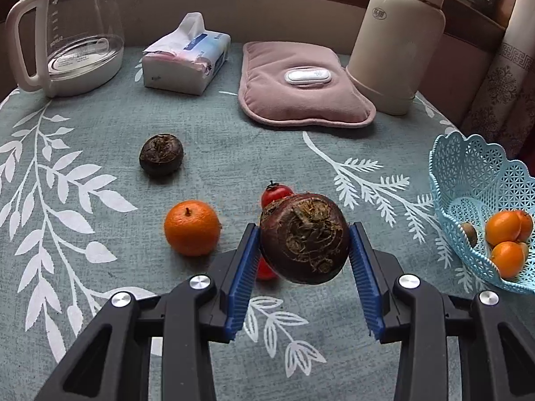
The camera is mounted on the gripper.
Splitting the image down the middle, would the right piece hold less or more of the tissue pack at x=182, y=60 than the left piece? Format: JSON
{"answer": "less"}
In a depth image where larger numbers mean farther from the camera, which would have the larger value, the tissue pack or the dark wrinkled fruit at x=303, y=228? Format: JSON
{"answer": "the tissue pack"}
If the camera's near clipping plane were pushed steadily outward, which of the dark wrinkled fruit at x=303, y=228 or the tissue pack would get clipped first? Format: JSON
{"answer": "the dark wrinkled fruit"}
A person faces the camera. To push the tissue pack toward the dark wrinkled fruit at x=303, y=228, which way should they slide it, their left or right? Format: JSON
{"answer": "left"}
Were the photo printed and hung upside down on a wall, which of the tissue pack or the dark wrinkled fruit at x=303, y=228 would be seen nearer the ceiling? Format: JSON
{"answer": "the dark wrinkled fruit"}
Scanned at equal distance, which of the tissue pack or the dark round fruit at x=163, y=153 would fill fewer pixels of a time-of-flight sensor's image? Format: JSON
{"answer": "the dark round fruit"}
